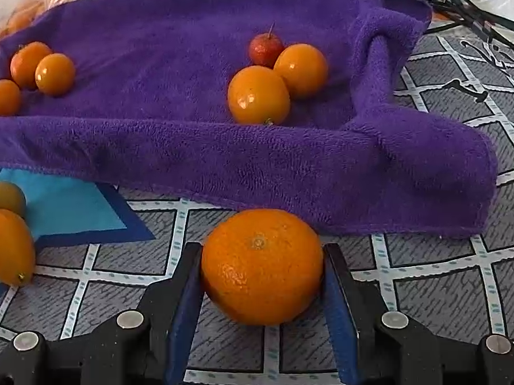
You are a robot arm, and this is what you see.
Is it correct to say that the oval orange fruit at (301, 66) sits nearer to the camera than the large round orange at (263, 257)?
no
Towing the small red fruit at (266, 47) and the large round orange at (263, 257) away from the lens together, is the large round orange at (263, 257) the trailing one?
yes
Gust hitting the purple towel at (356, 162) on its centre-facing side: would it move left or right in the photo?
right
